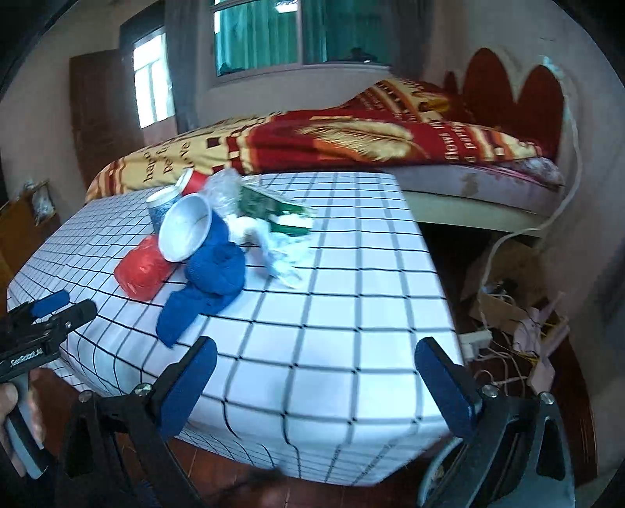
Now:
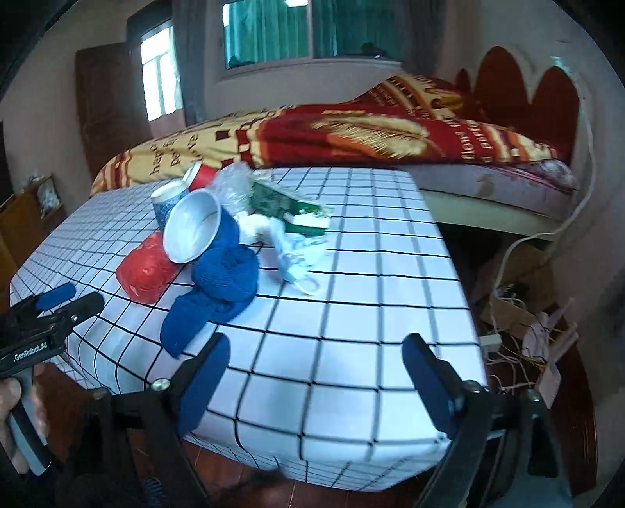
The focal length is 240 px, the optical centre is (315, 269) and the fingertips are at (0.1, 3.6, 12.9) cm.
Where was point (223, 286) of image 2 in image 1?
[214, 280]
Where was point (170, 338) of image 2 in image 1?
[165, 330]
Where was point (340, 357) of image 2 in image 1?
[321, 342]
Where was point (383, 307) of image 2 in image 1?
[362, 297]
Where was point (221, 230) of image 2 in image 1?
[212, 231]
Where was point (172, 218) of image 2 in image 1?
[166, 221]
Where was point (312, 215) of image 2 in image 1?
[296, 216]
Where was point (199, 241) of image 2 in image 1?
[192, 241]
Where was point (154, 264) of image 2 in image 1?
[151, 262]
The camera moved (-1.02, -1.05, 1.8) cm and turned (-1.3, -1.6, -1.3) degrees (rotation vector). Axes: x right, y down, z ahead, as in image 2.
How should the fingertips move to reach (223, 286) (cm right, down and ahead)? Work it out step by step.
Same point in image 1: (214, 280)
Lens distortion: small
Corrected for the turn = (214, 280) rotated by (1.3, 1.6, 1.3) degrees = (222, 272)
Shift in y = 272 - 286 = -14 px
Pixels from centre = 272 - 269 = 3 px
Depth = (focal length * move down - pixels from centre * move ahead) / shift = (240 * (-1.05) - 3 * 1.8) / (-14) = (-252 - 5.4) / (-14) = -257.4 / (-14) = 18.4 cm
Right of the camera ≈ -7.4 cm
Down from the camera ≈ 1.3 cm
Offset = (right, down, depth) - fingertips = (-7.4, 1.3, 18.4) - (0.1, 3.6, 12.9) = (-7.5, -2.3, 5.5) cm
Would closing now pinch that exact spot? no
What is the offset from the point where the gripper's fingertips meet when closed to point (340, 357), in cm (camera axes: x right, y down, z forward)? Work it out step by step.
Same point in image 1: (321, 342)
Lens distortion: too large to triangulate
Depth ≈ 16.7 cm
Right of the camera ≈ 1.9 cm
Down from the camera ≈ 6.5 cm
Offset = (right, down, depth) - fingertips = (1.9, 6.5, 16.7) - (0.1, 3.6, 12.9) = (1.8, 2.9, 3.8) cm
Would closing now pinch that exact spot? no
